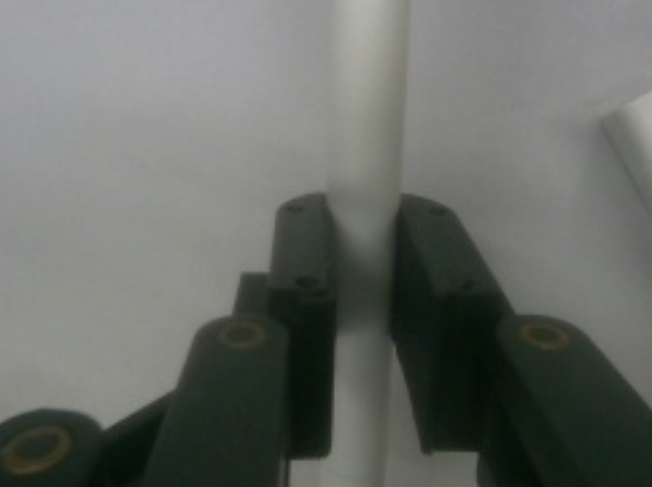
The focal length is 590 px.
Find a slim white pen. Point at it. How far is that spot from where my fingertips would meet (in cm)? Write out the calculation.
Where the fingertips would meet: pixel (355, 236), depth: about 11.2 cm
Slim white pen: pixel (367, 52), depth: about 8.2 cm
Ahead = object depth - fingertip depth = 8.2 - 11.2 = -3.0 cm
Right of the fingertips: about -0.1 cm
Down from the fingertips: about -2.8 cm
Straight-line distance = sqrt(ahead^2 + right^2 + down^2) = sqrt((-3.0)^2 + (-0.1)^2 + (-2.8)^2) = 4.1 cm
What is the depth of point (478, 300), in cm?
7.2
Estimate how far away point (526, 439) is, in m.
0.060
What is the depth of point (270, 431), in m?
0.054
